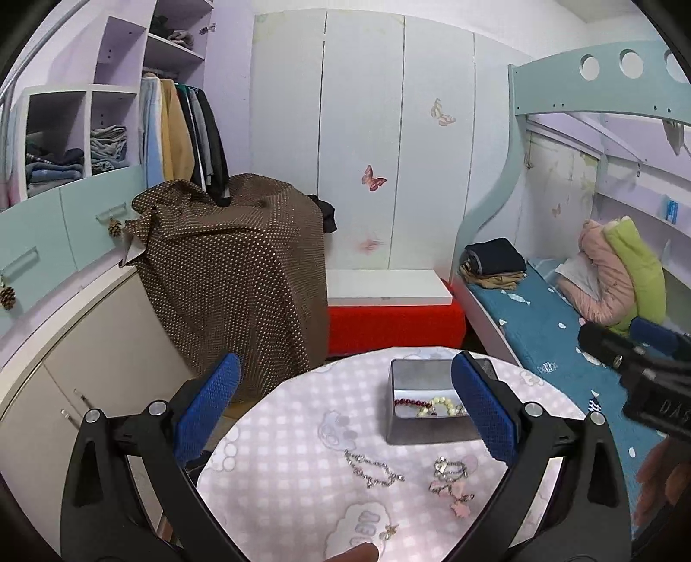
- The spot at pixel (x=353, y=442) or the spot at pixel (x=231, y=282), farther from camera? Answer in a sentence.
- That's the spot at pixel (x=231, y=282).
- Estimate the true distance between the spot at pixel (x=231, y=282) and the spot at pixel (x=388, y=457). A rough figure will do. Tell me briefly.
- Just about 22 in.
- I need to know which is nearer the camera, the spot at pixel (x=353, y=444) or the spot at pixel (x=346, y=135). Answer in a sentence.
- It's the spot at pixel (x=353, y=444).
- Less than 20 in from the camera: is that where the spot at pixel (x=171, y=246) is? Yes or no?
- No.
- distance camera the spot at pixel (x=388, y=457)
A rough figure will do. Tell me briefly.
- Roughly 10 in from the viewpoint.
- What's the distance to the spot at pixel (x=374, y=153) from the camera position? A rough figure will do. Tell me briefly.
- 47 in.
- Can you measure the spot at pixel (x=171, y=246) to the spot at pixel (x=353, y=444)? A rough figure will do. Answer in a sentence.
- The distance is about 26 in.
